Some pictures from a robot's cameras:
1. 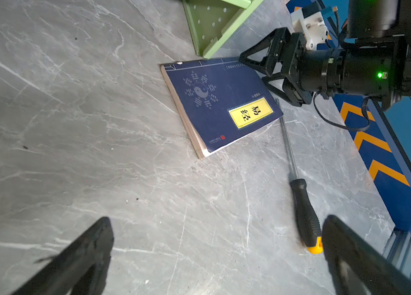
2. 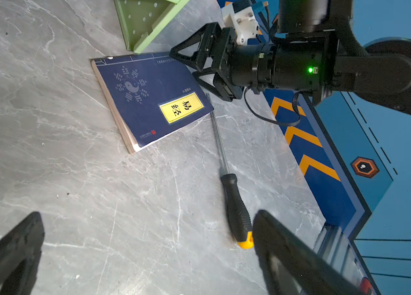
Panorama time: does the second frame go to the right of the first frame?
yes

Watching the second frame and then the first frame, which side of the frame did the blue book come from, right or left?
left

